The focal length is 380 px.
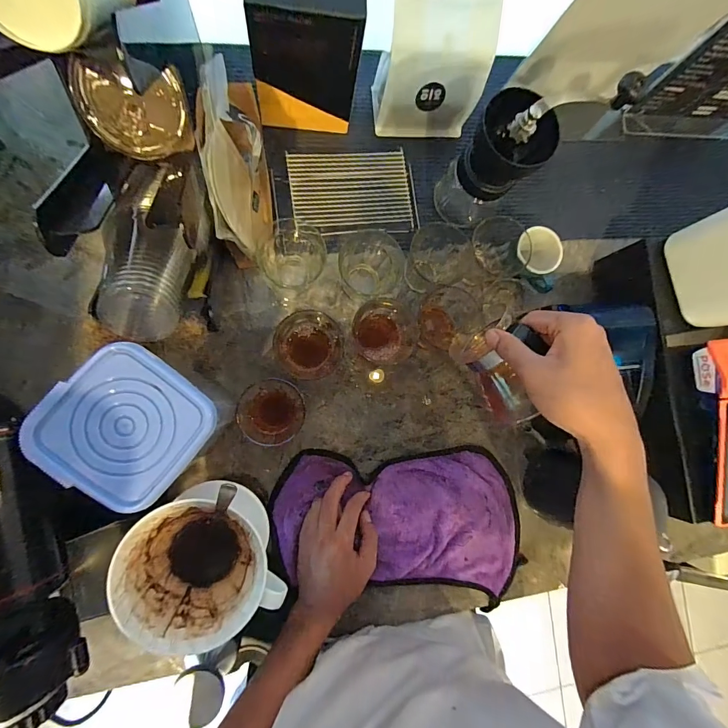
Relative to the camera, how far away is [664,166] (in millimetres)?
661

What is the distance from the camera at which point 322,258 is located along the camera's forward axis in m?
0.496

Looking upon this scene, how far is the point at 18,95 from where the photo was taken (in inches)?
17.67

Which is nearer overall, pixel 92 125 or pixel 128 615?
pixel 128 615

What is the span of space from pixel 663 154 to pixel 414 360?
0.584 m

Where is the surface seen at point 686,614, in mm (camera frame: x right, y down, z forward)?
(1392, 1081, 1617)

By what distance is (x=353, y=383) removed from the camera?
0.503 meters

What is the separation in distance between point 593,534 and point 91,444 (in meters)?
0.394

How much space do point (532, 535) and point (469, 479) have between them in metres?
0.138

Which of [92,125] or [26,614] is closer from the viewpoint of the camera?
[26,614]

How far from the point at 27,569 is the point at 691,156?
3.407 feet

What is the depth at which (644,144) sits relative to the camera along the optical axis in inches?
24.43

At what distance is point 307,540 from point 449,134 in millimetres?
586

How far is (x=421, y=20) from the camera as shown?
1.408ft

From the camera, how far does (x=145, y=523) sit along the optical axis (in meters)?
0.289

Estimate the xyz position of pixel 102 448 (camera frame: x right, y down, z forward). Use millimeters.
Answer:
(-195, 63, 280)

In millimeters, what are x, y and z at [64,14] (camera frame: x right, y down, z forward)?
(-164, -191, 205)

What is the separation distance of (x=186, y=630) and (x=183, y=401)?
0.591ft

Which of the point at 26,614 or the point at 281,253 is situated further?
the point at 281,253

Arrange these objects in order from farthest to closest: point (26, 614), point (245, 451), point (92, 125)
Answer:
point (245, 451) > point (92, 125) > point (26, 614)

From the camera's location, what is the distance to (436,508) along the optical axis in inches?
19.82

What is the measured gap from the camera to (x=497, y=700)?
12.13 inches

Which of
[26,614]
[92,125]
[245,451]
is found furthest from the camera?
[245,451]
